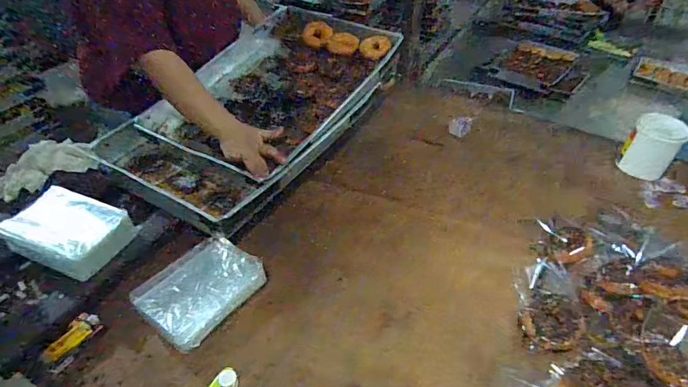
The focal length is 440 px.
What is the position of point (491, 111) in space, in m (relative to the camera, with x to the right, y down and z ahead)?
(0.453, -0.250, 1.338)

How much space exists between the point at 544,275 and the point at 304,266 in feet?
1.513

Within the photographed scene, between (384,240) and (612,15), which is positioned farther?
(612,15)

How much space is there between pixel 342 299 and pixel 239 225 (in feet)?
0.799

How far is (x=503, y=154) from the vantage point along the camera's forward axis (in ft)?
3.902

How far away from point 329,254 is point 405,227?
0.612ft

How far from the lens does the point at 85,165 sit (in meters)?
0.878

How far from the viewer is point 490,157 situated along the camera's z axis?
1.187 meters

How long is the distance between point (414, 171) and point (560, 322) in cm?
52.4

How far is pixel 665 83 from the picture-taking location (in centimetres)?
122.7

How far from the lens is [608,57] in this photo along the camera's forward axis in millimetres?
1336

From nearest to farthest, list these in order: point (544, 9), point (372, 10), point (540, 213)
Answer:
point (540, 213), point (544, 9), point (372, 10)

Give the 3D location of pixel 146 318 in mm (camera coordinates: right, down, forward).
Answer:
(-321, 202, 708)

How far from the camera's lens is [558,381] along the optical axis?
66.0 cm

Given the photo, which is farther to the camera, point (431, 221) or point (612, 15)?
point (612, 15)

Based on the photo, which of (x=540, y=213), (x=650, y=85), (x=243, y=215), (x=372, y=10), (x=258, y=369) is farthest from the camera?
(x=372, y=10)

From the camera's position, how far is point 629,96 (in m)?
1.291

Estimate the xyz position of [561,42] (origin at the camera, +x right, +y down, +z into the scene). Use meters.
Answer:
(0.714, -0.497, 1.437)

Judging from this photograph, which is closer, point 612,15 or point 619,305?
point 619,305

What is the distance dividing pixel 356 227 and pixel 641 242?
21.13 inches

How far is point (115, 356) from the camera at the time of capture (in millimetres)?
701

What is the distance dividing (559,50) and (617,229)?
83.1 cm

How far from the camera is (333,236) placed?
0.916m
